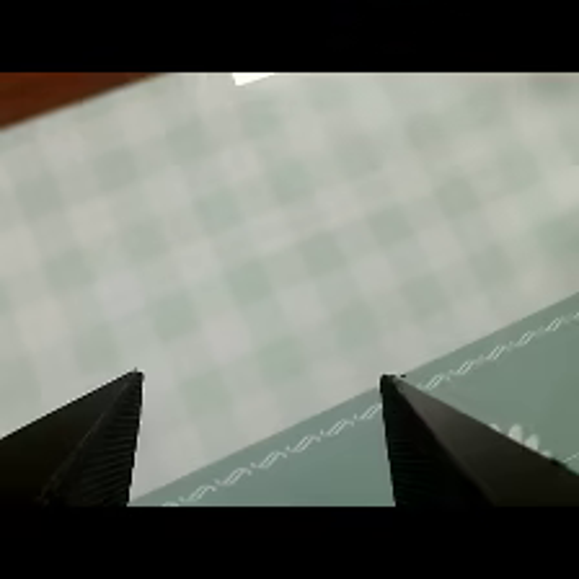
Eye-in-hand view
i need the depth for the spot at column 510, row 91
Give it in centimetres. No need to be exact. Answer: About 64 centimetres.
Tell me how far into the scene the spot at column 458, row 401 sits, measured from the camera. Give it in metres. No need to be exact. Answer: Estimated at 0.58 metres.
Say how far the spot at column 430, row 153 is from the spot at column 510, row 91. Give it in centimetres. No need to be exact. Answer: approx 11 centimetres
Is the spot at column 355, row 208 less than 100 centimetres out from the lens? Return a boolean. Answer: true
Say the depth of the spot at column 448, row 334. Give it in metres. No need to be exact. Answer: Around 0.59 metres.
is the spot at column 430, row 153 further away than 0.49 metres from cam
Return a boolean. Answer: true
